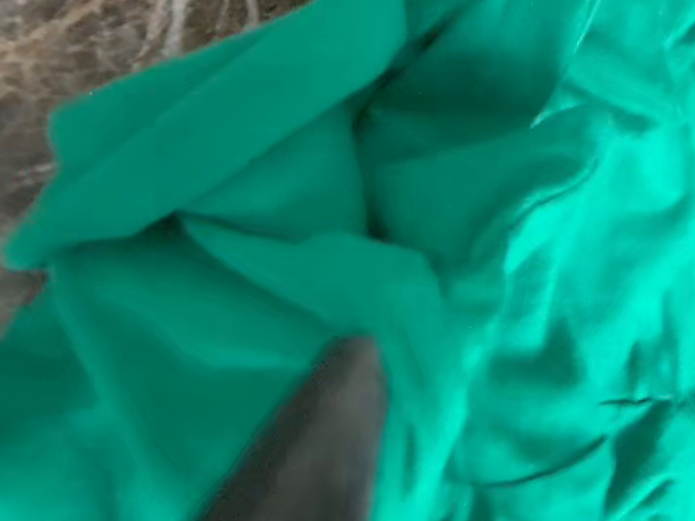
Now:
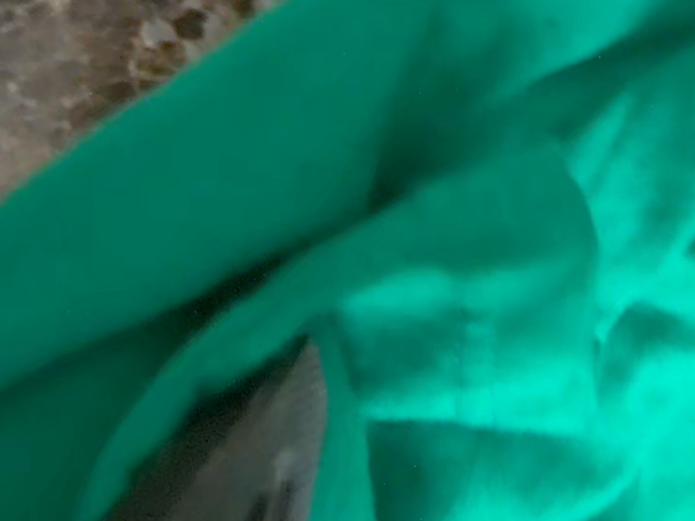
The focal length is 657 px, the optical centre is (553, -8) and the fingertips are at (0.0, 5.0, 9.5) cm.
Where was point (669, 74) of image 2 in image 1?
out of view
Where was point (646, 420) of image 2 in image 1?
[555, 253]
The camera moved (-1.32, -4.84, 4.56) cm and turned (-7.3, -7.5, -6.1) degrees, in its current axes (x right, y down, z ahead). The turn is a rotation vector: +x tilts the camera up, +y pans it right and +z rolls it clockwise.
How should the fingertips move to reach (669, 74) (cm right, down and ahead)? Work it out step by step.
In image 1: out of view, so can't triangulate
Estimated depth ≈ 12.4 cm
Right of the camera = (x − centre x) × depth ÷ focal length = (669 − 553) × 12.4 ÷ 657 = 2.2 cm
Down from the camera = (y − centre y) × depth ÷ focal length = (74 − (-8)) × 12.4 ÷ 657 = 1.5 cm
Offset = (right, down, depth) − fingertips = (2.2, 1.5, 12.4) − (0.0, 5.0, 9.5) = (2.2, -3.5, 2.9) cm
Would closing now pinch that exact spot? no
